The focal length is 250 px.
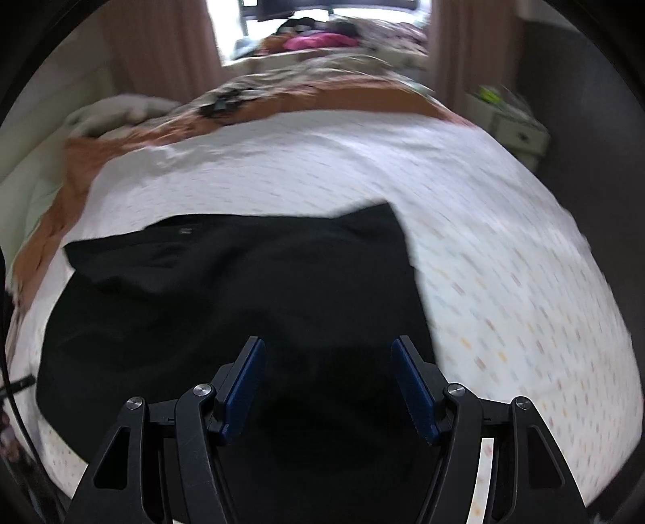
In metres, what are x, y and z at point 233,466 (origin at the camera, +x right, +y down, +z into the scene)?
(-0.069, 0.142, 0.138)

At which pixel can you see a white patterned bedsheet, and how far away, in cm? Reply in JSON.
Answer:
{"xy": [504, 242], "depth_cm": 27.5}

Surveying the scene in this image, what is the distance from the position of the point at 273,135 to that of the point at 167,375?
1.875 feet

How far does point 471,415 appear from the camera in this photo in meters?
0.058

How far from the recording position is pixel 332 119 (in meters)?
0.544

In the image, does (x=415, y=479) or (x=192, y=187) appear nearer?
(x=415, y=479)

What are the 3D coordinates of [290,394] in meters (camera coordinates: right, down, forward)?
(-0.026, 0.087, 0.170)

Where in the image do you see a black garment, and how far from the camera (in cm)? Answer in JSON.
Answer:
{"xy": [242, 290], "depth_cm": 23.6}

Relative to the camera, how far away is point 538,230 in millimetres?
289

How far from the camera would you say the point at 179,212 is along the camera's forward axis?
0.409 metres

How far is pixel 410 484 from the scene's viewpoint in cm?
12.1

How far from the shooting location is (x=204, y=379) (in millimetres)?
180

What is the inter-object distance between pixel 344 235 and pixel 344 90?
1.735ft

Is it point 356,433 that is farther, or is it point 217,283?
point 217,283

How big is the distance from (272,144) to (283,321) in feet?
1.560

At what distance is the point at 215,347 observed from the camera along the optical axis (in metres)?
0.197

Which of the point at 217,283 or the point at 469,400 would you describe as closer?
the point at 469,400

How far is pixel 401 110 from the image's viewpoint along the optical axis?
1.814 ft

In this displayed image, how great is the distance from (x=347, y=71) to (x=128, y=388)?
3.489 ft
